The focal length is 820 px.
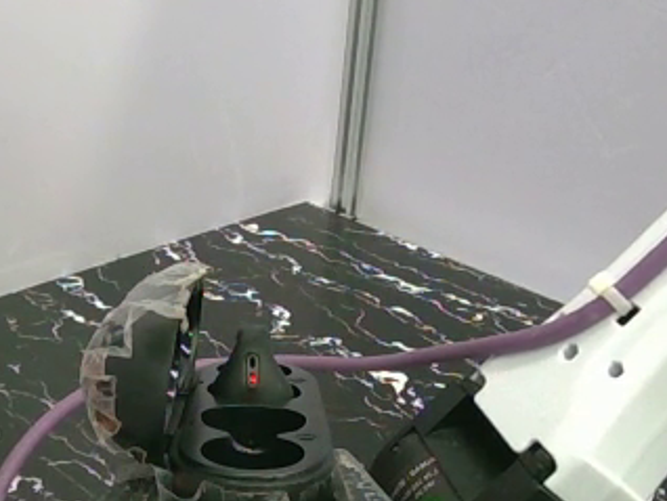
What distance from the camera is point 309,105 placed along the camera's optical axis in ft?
3.503

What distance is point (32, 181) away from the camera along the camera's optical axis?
0.798 metres

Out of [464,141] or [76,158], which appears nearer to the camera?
[76,158]

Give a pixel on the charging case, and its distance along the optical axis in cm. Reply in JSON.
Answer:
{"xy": [252, 445], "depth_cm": 12.4}

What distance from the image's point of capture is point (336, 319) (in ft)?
2.692

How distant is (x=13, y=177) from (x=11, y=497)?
0.353 metres

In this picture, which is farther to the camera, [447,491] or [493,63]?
[493,63]

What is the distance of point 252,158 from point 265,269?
0.565 feet

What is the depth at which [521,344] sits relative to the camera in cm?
30.4

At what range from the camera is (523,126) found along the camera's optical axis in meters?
0.958

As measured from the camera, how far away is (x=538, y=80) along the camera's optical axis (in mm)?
935

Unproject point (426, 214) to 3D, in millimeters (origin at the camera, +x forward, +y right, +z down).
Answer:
(1076, 117, -43)

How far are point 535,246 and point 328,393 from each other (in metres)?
0.387

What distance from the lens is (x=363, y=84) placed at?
108.8 centimetres

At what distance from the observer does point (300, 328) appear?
80.0 cm

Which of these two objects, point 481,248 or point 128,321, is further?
point 481,248

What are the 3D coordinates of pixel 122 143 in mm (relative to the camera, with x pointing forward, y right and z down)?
(865, -223, -112)

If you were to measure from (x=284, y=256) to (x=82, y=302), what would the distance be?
0.807 ft
